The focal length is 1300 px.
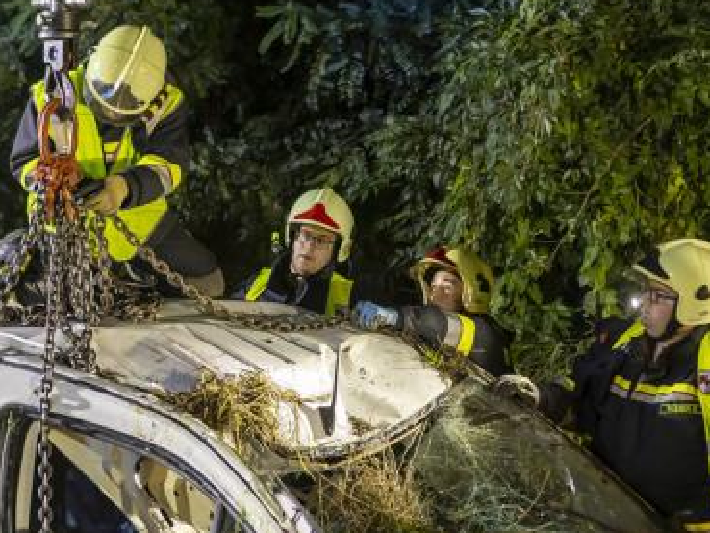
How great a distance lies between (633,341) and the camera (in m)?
4.72

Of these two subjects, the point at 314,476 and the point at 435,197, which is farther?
the point at 435,197

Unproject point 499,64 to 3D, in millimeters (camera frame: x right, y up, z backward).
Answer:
(607, 850, -5485)

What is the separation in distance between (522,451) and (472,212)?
206 centimetres

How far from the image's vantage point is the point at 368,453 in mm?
3572

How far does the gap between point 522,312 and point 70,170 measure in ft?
9.00

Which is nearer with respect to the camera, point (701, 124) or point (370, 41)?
point (701, 124)

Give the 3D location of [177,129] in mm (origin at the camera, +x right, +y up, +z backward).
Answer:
(-655, 506, -4841)

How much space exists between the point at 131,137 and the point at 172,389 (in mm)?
1600

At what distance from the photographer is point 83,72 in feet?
14.7

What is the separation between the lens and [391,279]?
24.9 ft

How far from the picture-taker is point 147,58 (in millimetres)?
4406

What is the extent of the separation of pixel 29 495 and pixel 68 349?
0.38 metres

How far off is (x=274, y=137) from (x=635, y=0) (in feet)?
11.0

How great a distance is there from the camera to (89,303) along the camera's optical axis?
11.5ft

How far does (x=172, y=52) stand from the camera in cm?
808

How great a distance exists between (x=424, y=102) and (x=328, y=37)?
830mm

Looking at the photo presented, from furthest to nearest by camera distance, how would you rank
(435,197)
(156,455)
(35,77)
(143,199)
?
(35,77)
(435,197)
(143,199)
(156,455)

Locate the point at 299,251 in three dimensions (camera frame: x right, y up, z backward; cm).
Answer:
(-26, 7, -607)

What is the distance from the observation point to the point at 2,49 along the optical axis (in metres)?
8.49

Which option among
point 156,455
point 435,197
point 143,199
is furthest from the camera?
point 435,197

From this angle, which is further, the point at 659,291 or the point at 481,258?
the point at 481,258

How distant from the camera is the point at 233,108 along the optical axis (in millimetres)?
8959
